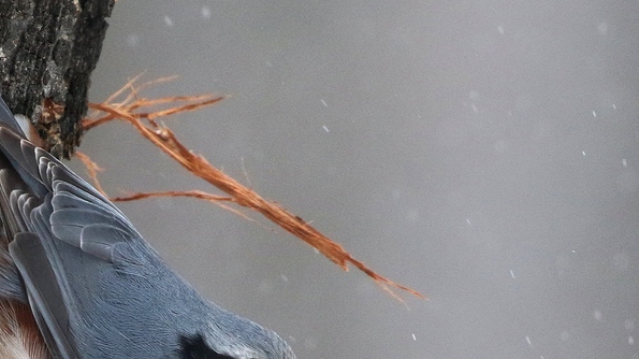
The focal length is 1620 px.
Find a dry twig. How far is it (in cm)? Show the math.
Pixel: (214, 176)
Endpoints: (111, 96), (420, 297)
Apparent span = √((420 - 111)² + (297 - 96)²) = 369 px
Real span ≈ 9.2 cm
Depth = focal length × real span / apparent span = 1620 × 9.2 / 369 = 40.4 cm
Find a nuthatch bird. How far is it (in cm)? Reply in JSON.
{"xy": [111, 317], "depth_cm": 42.3}
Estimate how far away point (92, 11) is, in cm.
39.4
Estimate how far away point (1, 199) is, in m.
0.385
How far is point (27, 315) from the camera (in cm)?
41.1
